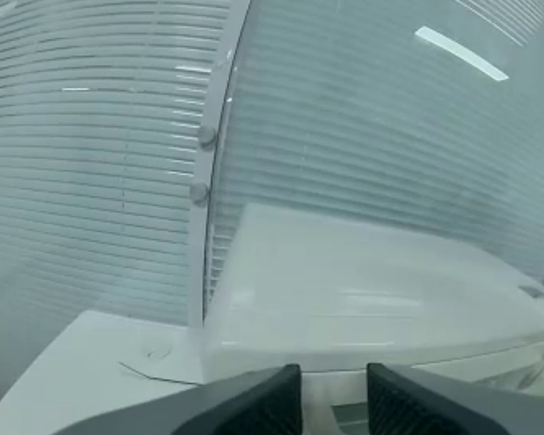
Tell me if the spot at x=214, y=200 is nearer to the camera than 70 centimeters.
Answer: yes
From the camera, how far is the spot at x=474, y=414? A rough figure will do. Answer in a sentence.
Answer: The camera sees the spot at x=474, y=414 at a depth of 4 centimeters.
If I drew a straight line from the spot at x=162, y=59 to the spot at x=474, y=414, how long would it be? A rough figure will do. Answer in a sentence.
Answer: The spot at x=474, y=414 lies at a distance from the spot at x=162, y=59 of about 55 centimeters.
